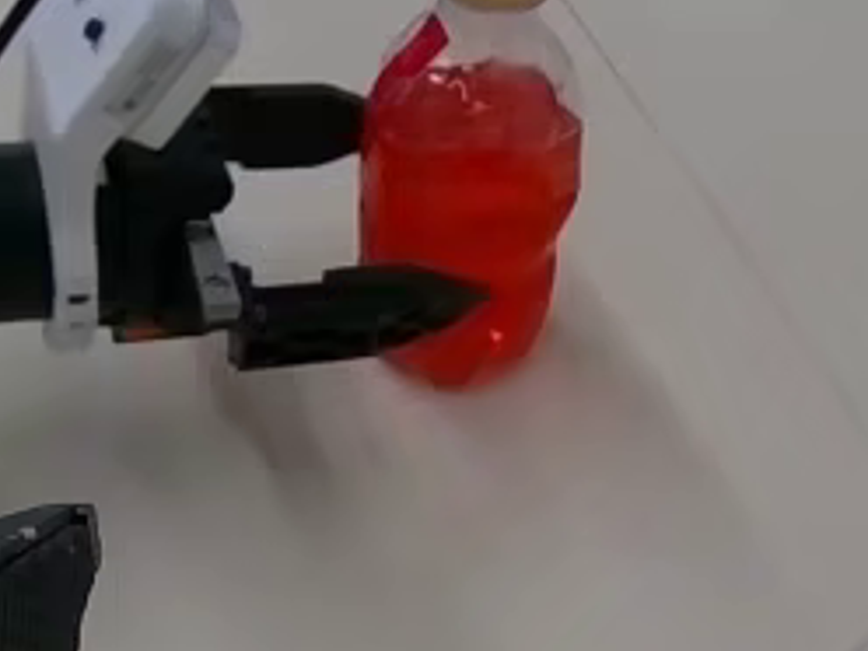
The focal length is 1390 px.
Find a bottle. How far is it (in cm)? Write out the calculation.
Position in the image: (470, 117)
Opposite edges: (365, 143), (579, 143)
Span in pixels = 579 - 365 = 214 px
Actual span ~ 6.0 cm
Depth = focal length * actual span / span in pixels = 1390 * 6.0 / 214 = 39.0 cm
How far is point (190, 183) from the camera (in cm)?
35.4
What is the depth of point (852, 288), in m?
0.487
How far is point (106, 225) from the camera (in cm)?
34.8
